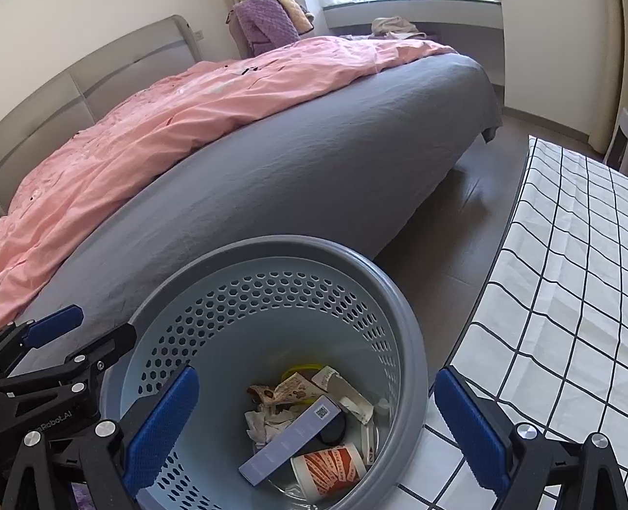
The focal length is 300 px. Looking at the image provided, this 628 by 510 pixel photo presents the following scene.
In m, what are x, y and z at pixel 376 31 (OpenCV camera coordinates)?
(0.424, -1.593, 1.639)

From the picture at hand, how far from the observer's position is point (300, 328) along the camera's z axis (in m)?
0.340

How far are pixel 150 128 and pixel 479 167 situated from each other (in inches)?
47.26

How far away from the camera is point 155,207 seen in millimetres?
355

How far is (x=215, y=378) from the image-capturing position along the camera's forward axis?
0.330 meters

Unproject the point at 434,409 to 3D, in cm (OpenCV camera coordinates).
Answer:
(7.4, 9.3, 15.4)

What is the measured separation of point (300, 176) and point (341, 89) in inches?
10.62

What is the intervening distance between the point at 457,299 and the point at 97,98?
91.00 inches

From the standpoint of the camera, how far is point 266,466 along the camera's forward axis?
29.2cm

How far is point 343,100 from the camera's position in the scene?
489 mm

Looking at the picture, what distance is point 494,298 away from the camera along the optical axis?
0.619 ft

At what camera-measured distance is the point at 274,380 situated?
39.4 centimetres

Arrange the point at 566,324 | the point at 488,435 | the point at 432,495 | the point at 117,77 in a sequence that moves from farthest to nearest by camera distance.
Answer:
the point at 117,77
the point at 566,324
the point at 432,495
the point at 488,435

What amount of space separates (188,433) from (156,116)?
22.36 inches

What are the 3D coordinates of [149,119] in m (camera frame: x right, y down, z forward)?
(-0.339, -0.289, 0.507)

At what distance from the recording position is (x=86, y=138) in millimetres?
1286

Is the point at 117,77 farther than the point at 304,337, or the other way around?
the point at 117,77

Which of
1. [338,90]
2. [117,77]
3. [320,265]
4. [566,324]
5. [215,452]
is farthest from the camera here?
[117,77]

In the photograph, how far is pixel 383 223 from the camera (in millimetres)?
560

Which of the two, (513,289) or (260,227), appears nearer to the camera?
(513,289)

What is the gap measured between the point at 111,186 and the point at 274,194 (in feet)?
0.873

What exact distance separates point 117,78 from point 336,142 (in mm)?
2043

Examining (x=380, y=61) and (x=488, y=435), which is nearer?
(x=488, y=435)
